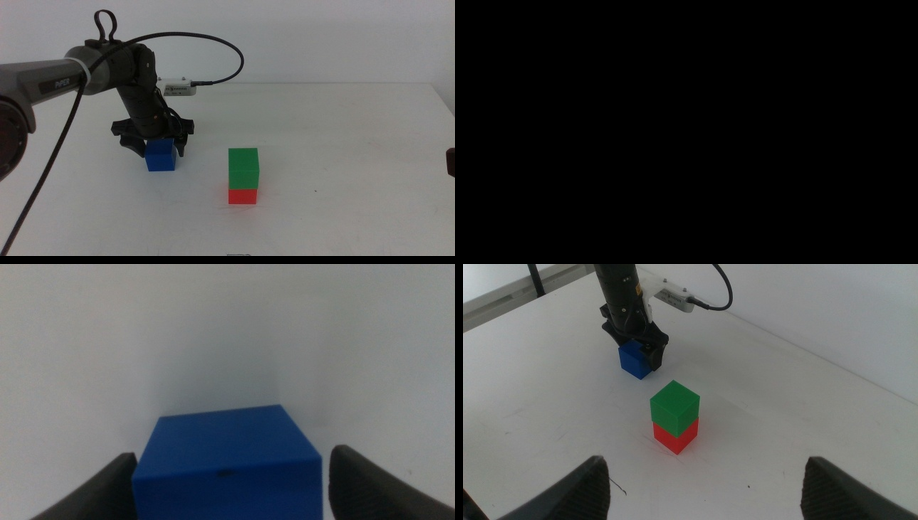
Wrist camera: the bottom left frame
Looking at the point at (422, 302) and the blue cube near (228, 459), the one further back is the point at (422, 302).
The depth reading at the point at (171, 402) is 134mm.
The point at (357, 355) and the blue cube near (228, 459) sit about 76mm from each other.
